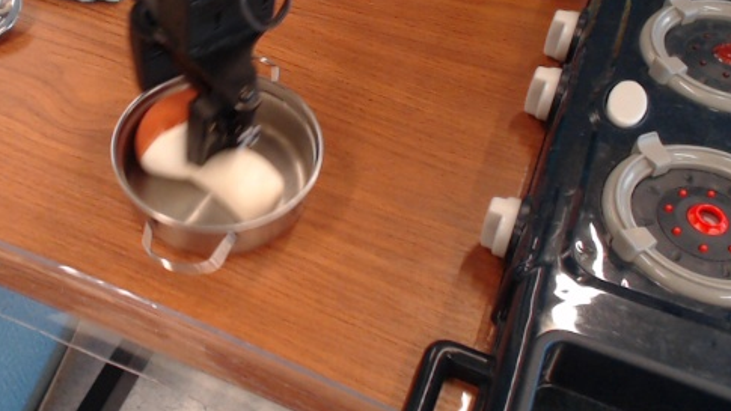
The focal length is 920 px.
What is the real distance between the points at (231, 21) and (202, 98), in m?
0.04
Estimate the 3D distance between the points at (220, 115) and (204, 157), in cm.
3.1
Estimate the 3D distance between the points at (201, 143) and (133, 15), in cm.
7.1
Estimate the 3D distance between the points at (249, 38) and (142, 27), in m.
0.06
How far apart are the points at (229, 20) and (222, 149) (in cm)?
7.2
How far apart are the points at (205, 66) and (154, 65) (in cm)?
6.5
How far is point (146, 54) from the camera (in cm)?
44.4
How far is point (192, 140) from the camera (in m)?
0.42
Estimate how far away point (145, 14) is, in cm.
43.4
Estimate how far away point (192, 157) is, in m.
0.43
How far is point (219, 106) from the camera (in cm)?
39.9
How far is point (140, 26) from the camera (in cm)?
43.3
